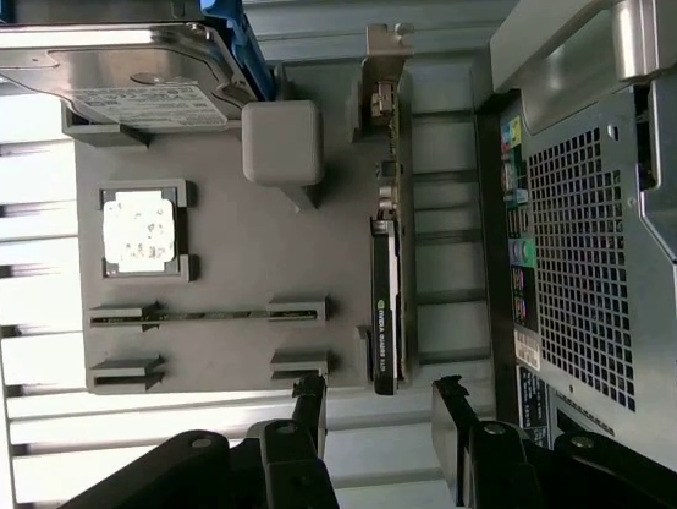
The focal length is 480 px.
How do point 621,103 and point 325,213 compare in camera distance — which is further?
point 325,213

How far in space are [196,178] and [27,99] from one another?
12.6 cm

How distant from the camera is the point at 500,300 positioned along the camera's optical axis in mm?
302

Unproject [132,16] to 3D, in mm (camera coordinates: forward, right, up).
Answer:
(163, -70, 81)

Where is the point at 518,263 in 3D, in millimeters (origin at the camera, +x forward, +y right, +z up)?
(285, 108, -6)

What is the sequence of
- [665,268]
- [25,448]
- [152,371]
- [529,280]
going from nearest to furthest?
[665,268] < [529,280] < [152,371] < [25,448]

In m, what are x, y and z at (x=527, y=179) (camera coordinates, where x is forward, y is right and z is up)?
(0.263, 0.105, 0.042)

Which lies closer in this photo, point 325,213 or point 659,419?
point 659,419

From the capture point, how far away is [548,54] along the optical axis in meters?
0.202

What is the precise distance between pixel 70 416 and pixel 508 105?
0.347 meters

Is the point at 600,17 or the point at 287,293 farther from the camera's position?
the point at 287,293

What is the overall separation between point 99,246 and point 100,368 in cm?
7.6

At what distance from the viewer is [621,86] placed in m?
0.166

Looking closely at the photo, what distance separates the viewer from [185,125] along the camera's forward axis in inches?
11.25

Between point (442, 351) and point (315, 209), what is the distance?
0.413 feet

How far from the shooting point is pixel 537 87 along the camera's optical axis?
9.46 inches

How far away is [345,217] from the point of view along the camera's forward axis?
1.023ft

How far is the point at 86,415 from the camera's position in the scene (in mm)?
329

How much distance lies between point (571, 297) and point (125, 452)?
0.974ft

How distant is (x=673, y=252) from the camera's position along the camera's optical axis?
0.497ft

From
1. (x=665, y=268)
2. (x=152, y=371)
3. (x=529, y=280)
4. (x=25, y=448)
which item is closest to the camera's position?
(x=665, y=268)

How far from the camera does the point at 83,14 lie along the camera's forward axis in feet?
0.535

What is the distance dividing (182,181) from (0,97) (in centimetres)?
14.1
